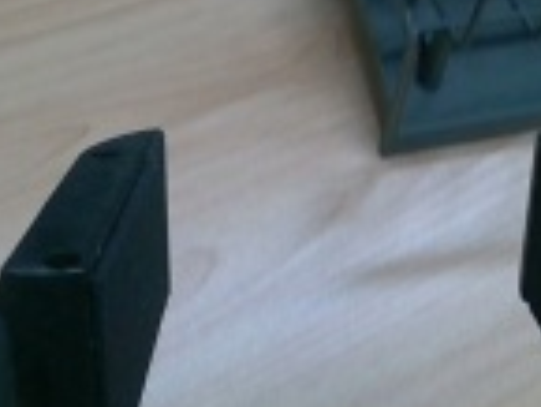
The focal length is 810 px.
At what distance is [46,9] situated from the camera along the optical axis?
310 millimetres

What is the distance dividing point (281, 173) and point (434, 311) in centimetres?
6.9

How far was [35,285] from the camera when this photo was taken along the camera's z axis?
0.074 metres

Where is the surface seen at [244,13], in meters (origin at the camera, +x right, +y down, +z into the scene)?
(-0.010, -0.076, 0.318)

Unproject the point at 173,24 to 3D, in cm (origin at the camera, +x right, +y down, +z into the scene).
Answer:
(-3.8, -7.0, 31.2)

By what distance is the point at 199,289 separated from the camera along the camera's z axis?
0.255 metres

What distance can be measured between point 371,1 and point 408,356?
4.76 inches

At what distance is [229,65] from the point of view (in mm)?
303

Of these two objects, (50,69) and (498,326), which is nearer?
(498,326)

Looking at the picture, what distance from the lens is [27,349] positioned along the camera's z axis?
7.6 cm

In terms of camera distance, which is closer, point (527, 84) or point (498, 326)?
point (498, 326)

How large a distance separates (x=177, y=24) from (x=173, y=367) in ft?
0.451

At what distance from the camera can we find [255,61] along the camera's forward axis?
30.6 centimetres

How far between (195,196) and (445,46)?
0.317 feet

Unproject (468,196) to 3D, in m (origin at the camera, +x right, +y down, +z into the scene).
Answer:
(0.068, -0.003, 0.281)

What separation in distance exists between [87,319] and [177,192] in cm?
19.9

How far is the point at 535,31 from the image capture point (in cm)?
29.0

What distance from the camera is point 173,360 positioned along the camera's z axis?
24.3 centimetres

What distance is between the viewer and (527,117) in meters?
0.289

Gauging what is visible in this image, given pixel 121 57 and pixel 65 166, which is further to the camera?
pixel 121 57
